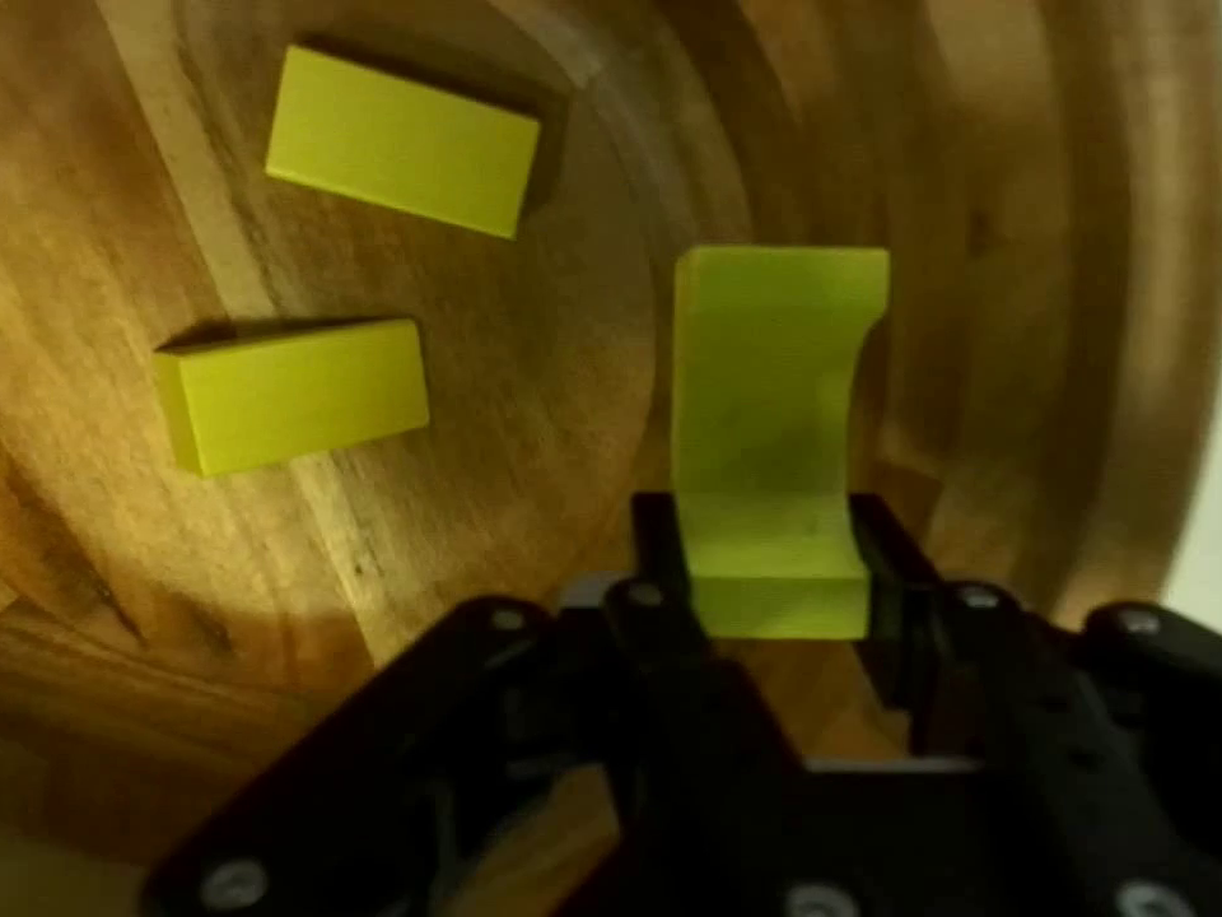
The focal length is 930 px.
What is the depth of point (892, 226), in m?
0.197
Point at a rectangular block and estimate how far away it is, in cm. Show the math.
Location: (778, 307)
Opposite edges: (771, 637), (782, 249)
Size in pixels = sqrt((782 - 771)^2 + (637 - 249)^2) = 388 px
Actual size ≈ 6.7 cm
Depth = focal length * actual size / size in pixels = 930 * 6.7 / 388 = 16.1 cm
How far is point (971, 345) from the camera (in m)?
0.187
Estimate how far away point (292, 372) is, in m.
0.225
